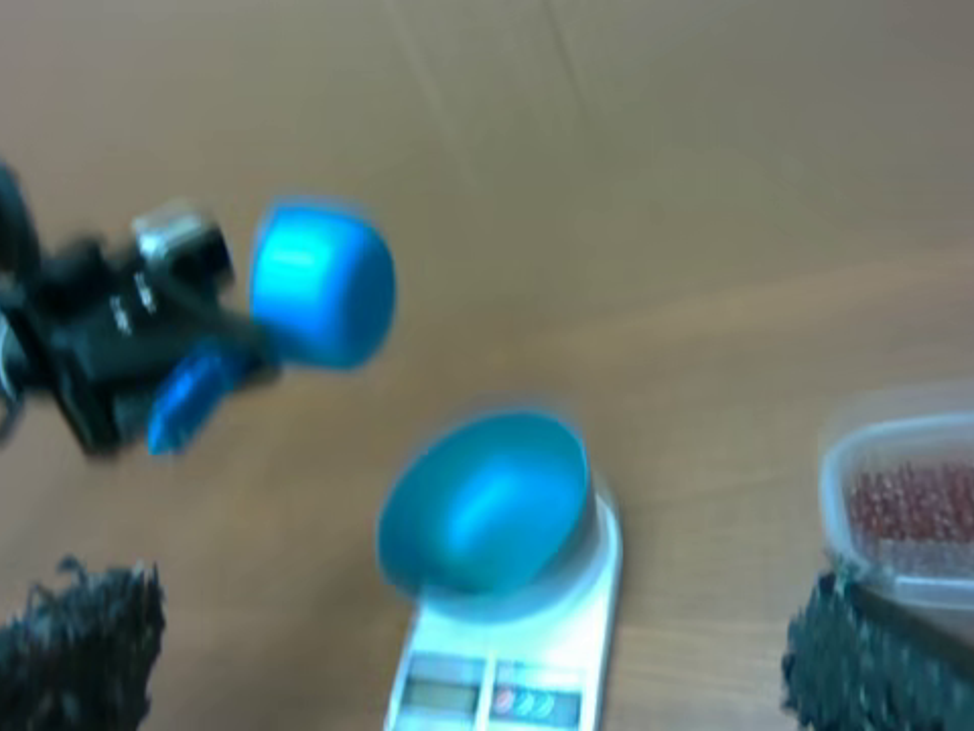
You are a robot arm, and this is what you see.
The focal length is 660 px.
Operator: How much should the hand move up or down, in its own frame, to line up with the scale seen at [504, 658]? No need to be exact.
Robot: 305 millimeters down.
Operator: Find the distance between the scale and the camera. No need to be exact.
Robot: Approximately 456 millimeters.
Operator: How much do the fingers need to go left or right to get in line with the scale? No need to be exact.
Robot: 10 millimeters to the right.
